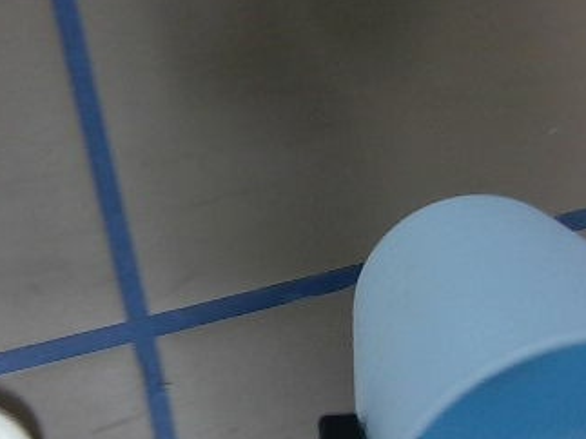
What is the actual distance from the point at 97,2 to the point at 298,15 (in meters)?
0.086

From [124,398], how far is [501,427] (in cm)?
23.0

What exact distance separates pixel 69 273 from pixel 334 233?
120mm

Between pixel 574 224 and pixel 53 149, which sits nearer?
pixel 53 149

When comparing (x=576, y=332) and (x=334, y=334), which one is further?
(x=334, y=334)

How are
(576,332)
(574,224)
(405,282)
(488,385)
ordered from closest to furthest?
(576,332)
(405,282)
(488,385)
(574,224)

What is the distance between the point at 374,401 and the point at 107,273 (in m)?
0.244

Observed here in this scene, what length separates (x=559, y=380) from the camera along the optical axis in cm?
19.4

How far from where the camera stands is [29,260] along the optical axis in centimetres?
36.7

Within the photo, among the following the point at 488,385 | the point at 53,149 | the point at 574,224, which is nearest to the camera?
the point at 488,385

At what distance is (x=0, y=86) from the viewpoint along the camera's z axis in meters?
0.349

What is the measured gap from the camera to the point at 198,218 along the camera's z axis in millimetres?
377

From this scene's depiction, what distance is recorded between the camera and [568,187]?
408mm

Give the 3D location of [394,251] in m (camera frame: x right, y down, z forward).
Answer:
(0.023, 0.007, 0.190)

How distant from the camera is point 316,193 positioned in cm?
38.5

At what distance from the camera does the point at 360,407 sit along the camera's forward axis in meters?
0.161

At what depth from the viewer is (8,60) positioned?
0.348 m

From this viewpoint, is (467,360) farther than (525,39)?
No

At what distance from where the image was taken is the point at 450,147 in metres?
0.393

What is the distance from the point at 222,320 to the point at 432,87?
14.4cm

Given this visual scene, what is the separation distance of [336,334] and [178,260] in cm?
8.3

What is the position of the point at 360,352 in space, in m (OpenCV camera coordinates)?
(0.014, 0.027, 0.175)

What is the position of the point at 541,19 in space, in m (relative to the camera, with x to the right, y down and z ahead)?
(0.116, -0.094, 0.388)
